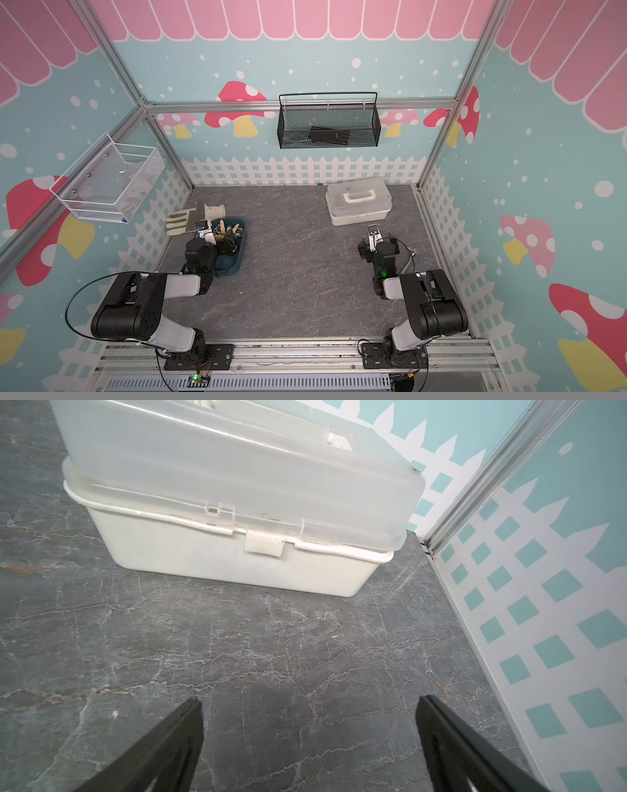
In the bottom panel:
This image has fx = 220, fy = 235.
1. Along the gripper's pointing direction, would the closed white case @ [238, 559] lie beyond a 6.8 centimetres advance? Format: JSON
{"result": true}
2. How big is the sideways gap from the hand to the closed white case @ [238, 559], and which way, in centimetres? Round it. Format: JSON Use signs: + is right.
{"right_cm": -7}
